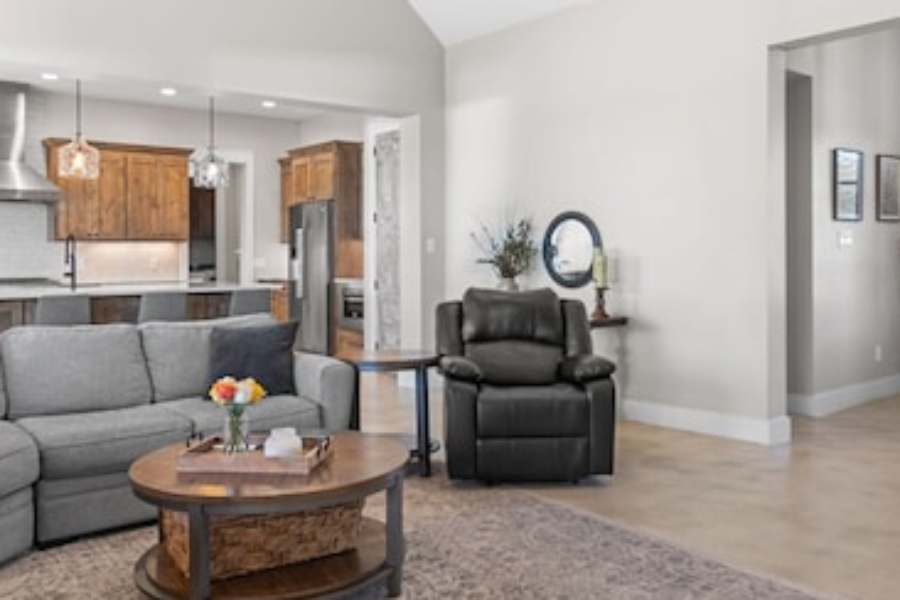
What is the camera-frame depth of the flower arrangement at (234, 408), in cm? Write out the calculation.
Edge pixels: (233, 376), (233, 451)
Real size across the line of sight ≈ 26.2 cm
Size in pixels = 451 - 376 = 75 px
Focal length ≈ 850 px
Depth = focal length × real size / size in pixels = 850 × 26.2 / 75 = 296.9 cm
